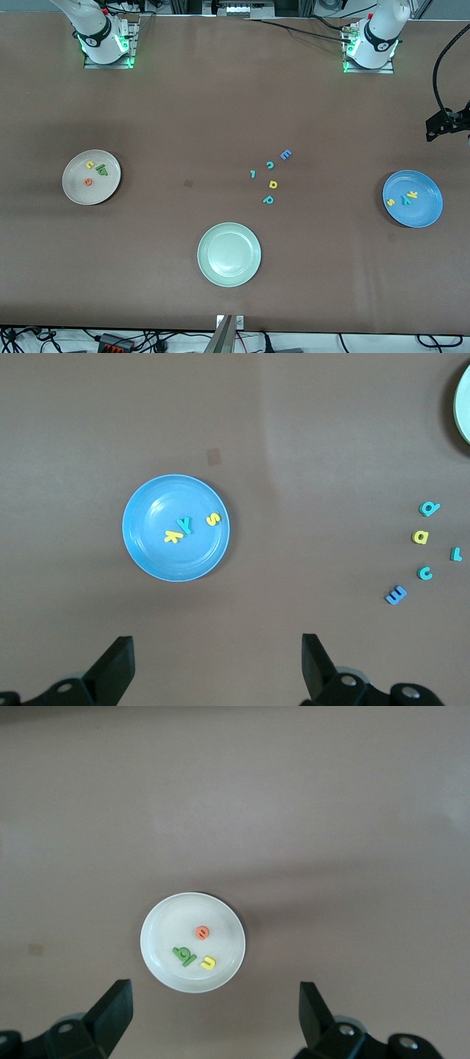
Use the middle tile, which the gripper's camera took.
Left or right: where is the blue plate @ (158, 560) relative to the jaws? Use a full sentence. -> Relative to the end effector, the blue plate @ (158, 560) falls on the left.
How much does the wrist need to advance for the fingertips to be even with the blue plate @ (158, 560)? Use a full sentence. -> The forward distance from the fingertips along the gripper's pointing direction to the blue plate @ (158, 560) is 382 millimetres.
